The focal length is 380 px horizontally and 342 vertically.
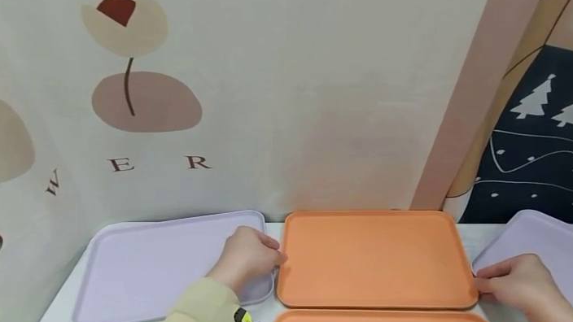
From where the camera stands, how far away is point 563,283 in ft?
1.555

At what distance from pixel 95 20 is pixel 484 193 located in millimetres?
641

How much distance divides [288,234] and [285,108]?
24.9cm

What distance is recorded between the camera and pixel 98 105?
563mm

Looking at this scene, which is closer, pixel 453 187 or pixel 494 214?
pixel 453 187

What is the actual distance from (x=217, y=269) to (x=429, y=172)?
0.380 meters

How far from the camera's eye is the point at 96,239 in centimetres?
68.3

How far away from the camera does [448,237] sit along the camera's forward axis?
0.624 metres

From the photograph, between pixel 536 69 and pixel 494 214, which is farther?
pixel 494 214

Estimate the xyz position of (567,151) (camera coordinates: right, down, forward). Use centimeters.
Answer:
(43.8, -1.6, 57.9)

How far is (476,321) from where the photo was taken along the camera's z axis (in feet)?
1.608

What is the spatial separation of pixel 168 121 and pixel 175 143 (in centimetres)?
4.5

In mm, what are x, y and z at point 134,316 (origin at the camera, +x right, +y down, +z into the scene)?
(-255, 290, 628)

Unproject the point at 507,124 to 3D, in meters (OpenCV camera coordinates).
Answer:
(0.330, -0.060, 0.566)

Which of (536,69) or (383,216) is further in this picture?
(383,216)

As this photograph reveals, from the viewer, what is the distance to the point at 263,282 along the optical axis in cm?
58.2

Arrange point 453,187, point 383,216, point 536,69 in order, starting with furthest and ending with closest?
point 383,216, point 453,187, point 536,69

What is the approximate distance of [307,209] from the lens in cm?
69.5

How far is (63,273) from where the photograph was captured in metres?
0.634

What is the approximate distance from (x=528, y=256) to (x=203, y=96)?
0.498 metres

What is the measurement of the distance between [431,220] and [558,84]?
0.293 metres

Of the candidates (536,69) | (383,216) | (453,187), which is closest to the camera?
(536,69)

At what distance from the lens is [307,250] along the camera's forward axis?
628mm
